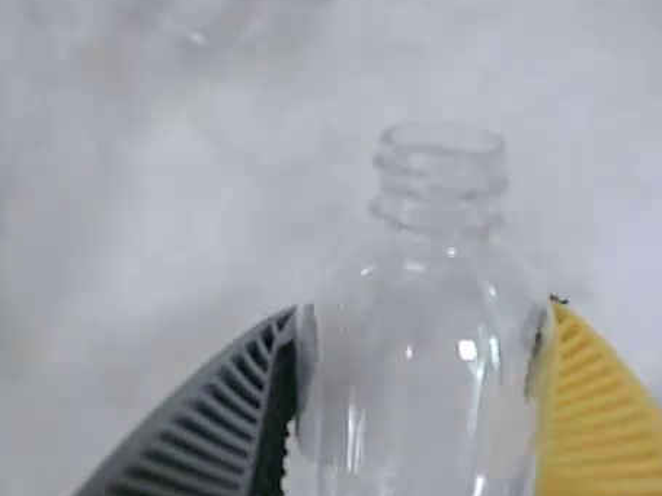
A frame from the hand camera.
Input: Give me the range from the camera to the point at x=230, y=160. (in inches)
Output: 5.2
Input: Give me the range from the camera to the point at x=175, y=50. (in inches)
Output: 4.7
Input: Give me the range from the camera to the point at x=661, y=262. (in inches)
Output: 6.3
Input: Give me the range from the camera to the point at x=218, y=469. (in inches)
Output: 3.6
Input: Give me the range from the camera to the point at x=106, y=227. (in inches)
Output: 5.4
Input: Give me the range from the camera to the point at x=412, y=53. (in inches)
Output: 4.9
